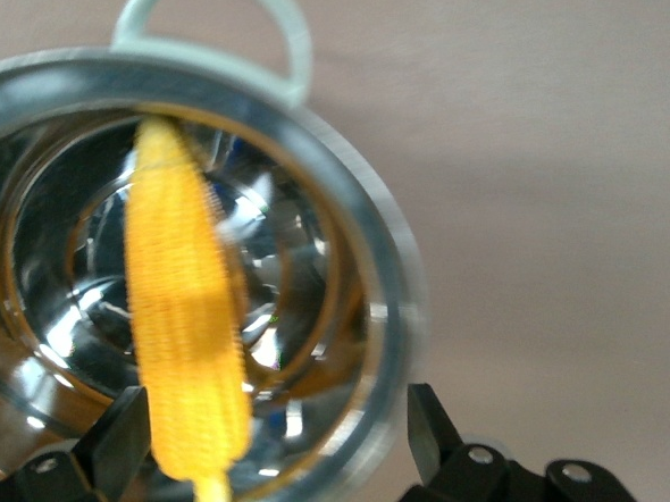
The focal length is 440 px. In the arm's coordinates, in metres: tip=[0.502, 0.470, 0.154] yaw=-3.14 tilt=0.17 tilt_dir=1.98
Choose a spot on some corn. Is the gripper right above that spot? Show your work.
Corn: pixel (179, 344)
Spot straight below the gripper: (277, 275)
Gap right in the picture ≈ -0.050 m
Gap up in the picture ≈ -0.014 m
Picture right, in the arm's axes = (cos(yaw), sin(yaw)) = (cos(-3.14), sin(-3.14)) = (-1.000, -0.002)
Picture up, in the arm's axes = (-sin(yaw), cos(yaw)) = (0.002, -1.000)
Move = gap right × picture right + gap up × picture up = -0.050 × (-1.000, -0.002) + (-0.014) × (0.002, -1.000) = (0.050, 0.014) m
Target = tip + move = (0.502, 0.470) + (0.050, 0.014) = (0.552, 0.484) m
Length of the move = √(0.050² + 0.014²) = 0.052 m
Lined up (within 0.02 m)? 0.052 ≥ 0.02, so no
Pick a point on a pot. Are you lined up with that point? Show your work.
Pot: pixel (380, 240)
Spot straight below the gripper: (277, 275)
Gap right in the picture ≈ 0.043 m
Gap up in the picture ≈ 0.049 m
Picture right, in the arm's axes = (cos(yaw), sin(yaw)) = (cos(-3.14), sin(-3.14)) = (-1.000, -0.002)
Picture up, in the arm's axes = (-sin(yaw), cos(yaw)) = (0.002, -1.000)
Move = gap right × picture right + gap up × picture up = 0.043 × (-1.000, -0.002) + 0.049 × (0.002, -1.000) = (-0.043, -0.049) m
Target = tip + move = (0.502, 0.470) + (-0.043, -0.049) = (0.459, 0.421) m
Length of the move = √((-0.043)² + (-0.049)²) = 0.065 m
Lined up (within 0.02 m)? 0.065 ≥ 0.02, so no
